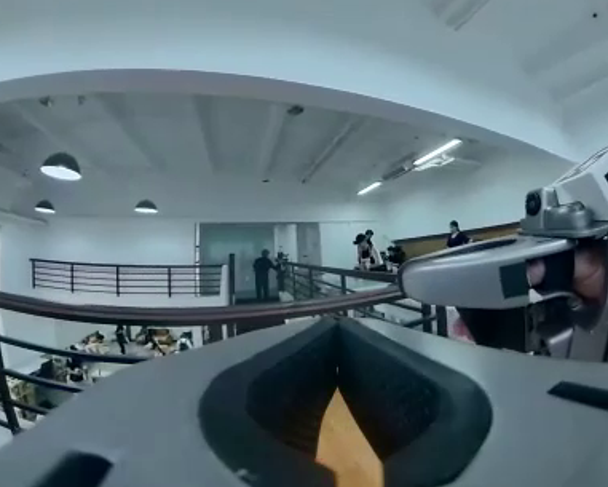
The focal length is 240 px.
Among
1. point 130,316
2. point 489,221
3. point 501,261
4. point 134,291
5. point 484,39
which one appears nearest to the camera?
point 501,261

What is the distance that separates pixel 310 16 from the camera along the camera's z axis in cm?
124.9

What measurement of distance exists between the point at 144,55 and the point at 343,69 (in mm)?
1198

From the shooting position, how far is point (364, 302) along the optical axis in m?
1.27

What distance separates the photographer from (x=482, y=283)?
11.3cm

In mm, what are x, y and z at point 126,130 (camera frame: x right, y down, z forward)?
(-3560, -2059, 3906)

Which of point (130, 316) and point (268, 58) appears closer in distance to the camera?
point (130, 316)

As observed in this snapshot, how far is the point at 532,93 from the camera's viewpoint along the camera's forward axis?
2.02 meters

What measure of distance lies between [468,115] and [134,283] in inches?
309.25

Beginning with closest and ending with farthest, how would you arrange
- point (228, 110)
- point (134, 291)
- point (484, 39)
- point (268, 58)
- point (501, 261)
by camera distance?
point (501, 261) < point (268, 58) < point (484, 39) < point (228, 110) < point (134, 291)

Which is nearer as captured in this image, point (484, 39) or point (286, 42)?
point (286, 42)

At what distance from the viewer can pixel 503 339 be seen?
0.432ft

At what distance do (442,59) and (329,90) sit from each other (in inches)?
54.55

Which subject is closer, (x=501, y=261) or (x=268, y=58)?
(x=501, y=261)

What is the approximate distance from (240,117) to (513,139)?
419.7cm

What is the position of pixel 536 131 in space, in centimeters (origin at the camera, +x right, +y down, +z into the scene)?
(281.2, -124.5, 191.8)

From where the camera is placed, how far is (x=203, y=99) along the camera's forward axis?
11.089ft

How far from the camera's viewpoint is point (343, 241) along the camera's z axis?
21.443ft

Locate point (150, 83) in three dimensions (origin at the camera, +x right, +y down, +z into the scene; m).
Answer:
(-0.895, -0.850, 1.068)

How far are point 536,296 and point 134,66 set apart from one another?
5.378 ft

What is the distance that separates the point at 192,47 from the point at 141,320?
1421 millimetres

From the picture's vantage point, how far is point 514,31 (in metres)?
1.53

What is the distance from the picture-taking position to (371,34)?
1.38 meters
